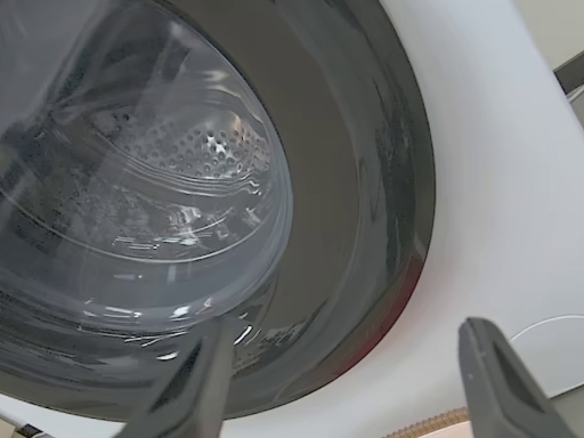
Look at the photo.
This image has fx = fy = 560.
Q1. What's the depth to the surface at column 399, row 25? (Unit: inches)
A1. Approx. 14.1 in

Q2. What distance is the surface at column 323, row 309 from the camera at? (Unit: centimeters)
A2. Approx. 45.2 cm

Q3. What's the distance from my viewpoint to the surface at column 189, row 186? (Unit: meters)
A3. Approx. 0.484 m

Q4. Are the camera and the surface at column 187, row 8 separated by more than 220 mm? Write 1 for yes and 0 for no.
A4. 1

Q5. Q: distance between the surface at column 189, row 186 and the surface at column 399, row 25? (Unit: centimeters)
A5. Approx. 21.8 cm

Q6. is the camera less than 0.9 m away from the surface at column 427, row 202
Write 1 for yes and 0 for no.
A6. 1

